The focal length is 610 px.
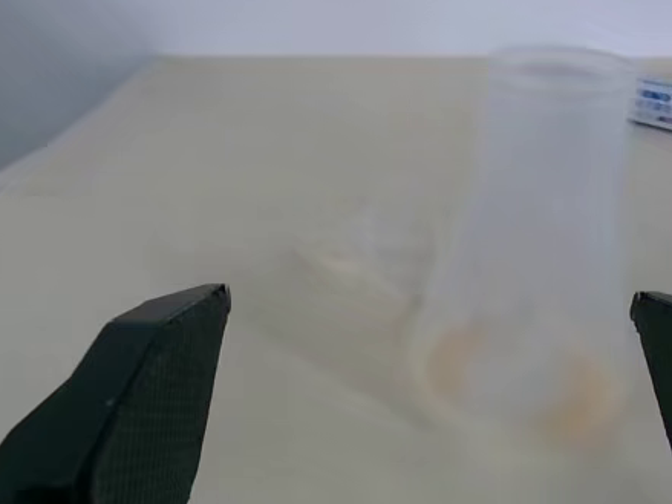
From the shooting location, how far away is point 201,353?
9.0 cm

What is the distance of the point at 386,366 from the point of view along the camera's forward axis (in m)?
0.25

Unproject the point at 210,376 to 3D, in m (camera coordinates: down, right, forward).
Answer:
(0.019, -0.019, 0.094)

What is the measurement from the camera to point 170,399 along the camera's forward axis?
76 mm

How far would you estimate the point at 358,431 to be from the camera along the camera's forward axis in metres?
0.22

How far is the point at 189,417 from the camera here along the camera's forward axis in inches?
3.28

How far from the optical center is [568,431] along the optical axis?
215mm

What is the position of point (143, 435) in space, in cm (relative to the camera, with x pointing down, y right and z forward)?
(2.1, -2.1, 6.9)

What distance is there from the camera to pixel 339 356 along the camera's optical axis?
25.7 centimetres

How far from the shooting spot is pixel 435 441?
0.21 m

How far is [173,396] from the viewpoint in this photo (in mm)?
77
